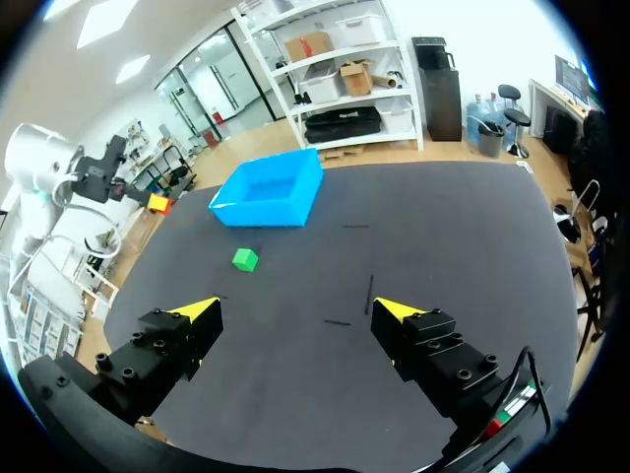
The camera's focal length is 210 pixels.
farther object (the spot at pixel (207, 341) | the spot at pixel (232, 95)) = spot at pixel (232, 95)
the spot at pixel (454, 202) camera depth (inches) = 11.5
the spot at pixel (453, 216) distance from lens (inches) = 11.0
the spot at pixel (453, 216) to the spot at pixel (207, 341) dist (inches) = 14.2
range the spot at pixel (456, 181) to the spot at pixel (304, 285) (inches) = 13.5
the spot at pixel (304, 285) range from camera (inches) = 12.2
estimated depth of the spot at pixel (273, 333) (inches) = 10.7
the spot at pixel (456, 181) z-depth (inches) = 12.4
